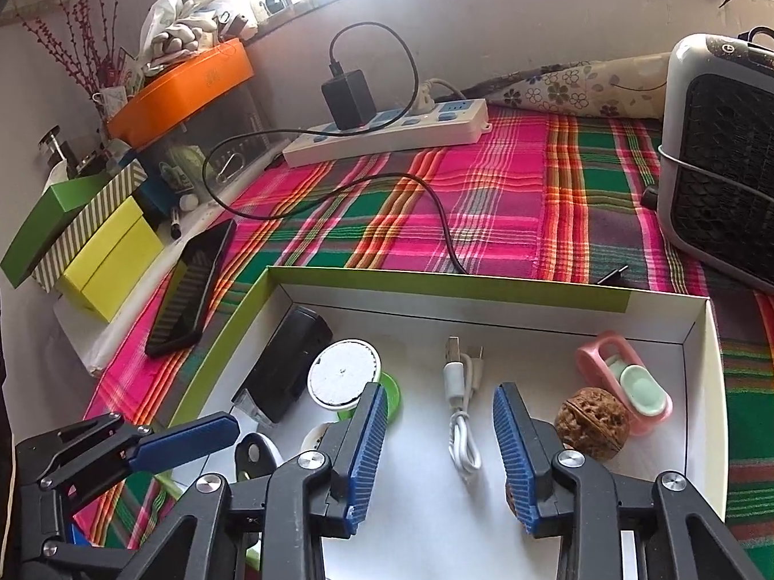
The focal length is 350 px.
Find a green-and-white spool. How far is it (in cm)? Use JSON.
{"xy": [348, 376], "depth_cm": 14.0}
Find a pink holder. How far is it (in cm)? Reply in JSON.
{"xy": [623, 382], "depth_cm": 12.0}
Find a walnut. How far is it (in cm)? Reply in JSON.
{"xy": [591, 424], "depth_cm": 11.3}
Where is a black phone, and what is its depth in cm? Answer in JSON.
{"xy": [191, 290], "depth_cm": 26.5}
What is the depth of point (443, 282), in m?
0.164
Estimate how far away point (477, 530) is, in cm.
11.7
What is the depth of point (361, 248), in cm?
25.0
